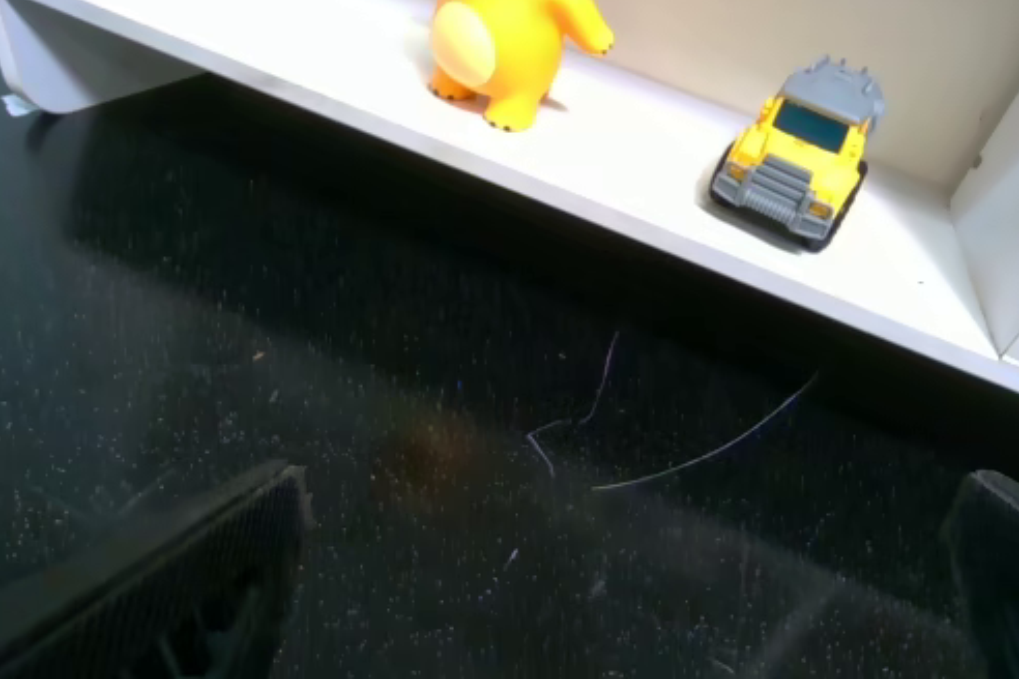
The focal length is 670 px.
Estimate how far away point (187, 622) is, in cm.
7.3
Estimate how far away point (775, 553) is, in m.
0.289
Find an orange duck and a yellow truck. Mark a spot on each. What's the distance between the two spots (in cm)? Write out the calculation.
Orange duck: pixel (504, 27), depth ≈ 30.6 cm
Yellow truck: pixel (800, 148), depth ≈ 29.4 cm
Offset in the image plane ≈ 14.4 cm
Depth offset = 30.6 - 29.4 = 1.2 cm
Total distance = sqrt(offset in the image plane^2 + depth offset^2) = sqrt(14.4^2 + 1.2^2) = 14.4 cm
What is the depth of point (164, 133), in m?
0.423
